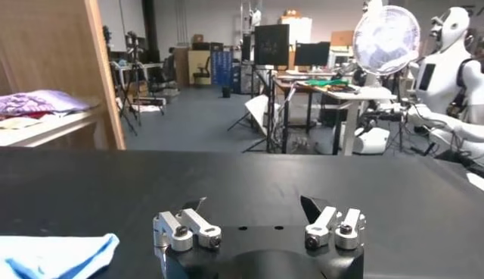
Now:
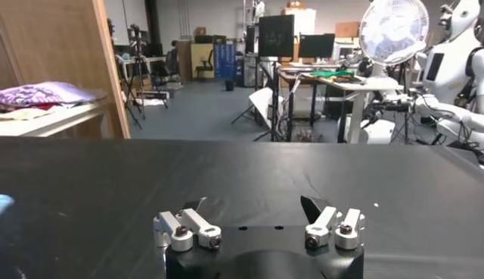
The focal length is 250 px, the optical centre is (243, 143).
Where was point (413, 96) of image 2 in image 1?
[406, 106]
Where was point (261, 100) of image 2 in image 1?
[257, 107]
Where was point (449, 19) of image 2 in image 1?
[440, 31]
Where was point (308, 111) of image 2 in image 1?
[303, 119]
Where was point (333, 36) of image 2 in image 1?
[328, 44]
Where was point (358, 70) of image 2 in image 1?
[352, 79]
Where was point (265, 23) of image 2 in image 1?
[260, 32]
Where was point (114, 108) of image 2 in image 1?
[108, 116]
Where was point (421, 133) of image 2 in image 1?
[415, 142]
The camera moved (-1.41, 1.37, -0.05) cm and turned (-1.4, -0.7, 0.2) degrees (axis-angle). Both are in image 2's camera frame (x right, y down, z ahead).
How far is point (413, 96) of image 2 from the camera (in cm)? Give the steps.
In image 1: (406, 106)
Lens distortion: small
With the camera's turn undone = (406, 106) rotated by (1.4, 0.7, -0.2) degrees = (411, 99)
Shift in y = 99 - 96 = 3 px, too small to triangulate
Estimated depth ~ 132.1 cm
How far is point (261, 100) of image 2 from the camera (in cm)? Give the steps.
In image 1: (257, 107)
Lens distortion: small
With the camera's turn undone = (257, 107) rotated by (1.4, 0.7, -0.2) degrees = (260, 101)
Shift in x = 260 - 261 = -1 px, too small to triangulate
Estimated depth ~ 335.2 cm
